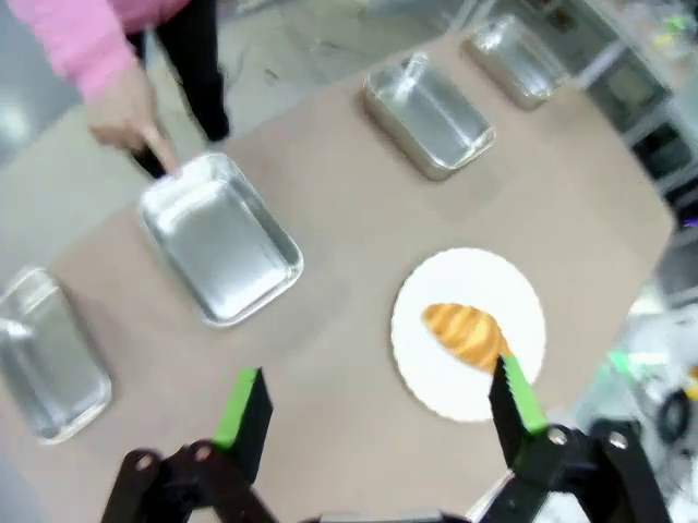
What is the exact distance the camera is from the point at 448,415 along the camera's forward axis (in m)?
0.457

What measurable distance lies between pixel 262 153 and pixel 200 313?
226mm

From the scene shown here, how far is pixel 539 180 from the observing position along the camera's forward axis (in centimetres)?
59.5

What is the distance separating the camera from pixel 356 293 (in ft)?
1.600

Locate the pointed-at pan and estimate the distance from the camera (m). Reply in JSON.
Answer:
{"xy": [218, 251], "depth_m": 0.457}

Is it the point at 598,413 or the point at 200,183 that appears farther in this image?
the point at 598,413

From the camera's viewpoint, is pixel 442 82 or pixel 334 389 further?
pixel 442 82

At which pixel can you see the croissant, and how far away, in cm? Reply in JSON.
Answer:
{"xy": [464, 331], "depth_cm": 46.3}

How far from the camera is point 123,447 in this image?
0.383 metres

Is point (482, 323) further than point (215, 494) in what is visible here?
Yes

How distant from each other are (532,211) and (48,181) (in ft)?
5.535

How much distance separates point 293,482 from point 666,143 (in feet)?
8.467

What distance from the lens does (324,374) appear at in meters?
0.456

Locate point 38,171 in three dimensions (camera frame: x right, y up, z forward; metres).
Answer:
(-1.299, 0.402, 1.257)

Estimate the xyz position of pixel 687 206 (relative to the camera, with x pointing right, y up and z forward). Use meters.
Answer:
(2.053, 0.370, 1.743)

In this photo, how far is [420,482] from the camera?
44.5 cm

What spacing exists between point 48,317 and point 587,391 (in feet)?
3.076

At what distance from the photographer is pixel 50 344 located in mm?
391

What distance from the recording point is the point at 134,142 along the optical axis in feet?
1.265
